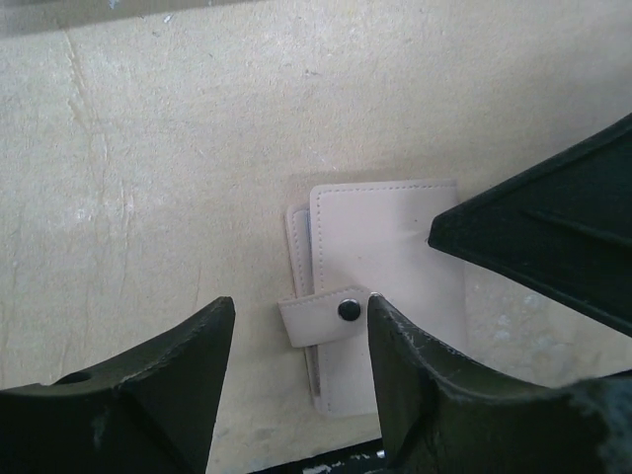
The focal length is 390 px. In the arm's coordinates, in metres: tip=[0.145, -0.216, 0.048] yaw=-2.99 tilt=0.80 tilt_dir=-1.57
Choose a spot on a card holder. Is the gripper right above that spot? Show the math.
Card holder: at (358, 237)
Going straight down, the gripper lands at: (291, 289)
Gap right in the picture ≈ 0.032 m
Gap up in the picture ≈ 0.024 m
Picture right, in the arm's axes = (cos(yaw), sin(yaw)) = (cos(-2.99), sin(-2.99)) = (-0.989, -0.151)
Picture up, in the arm's axes = (-sin(yaw), cos(yaw)) = (0.151, -0.989)
Move = gap right * picture right + gap up * picture up = 0.032 * (-0.989, -0.151) + 0.024 * (0.151, -0.989) = (-0.028, -0.029) m
Target = tip + move = (0.145, -0.216) + (-0.028, -0.029) = (0.117, -0.245) m
Length of the move = sqrt((-0.028)^2 + (-0.029)^2) = 0.040 m
Lined up (within 0.02 m)? 0.040 >= 0.02, so no
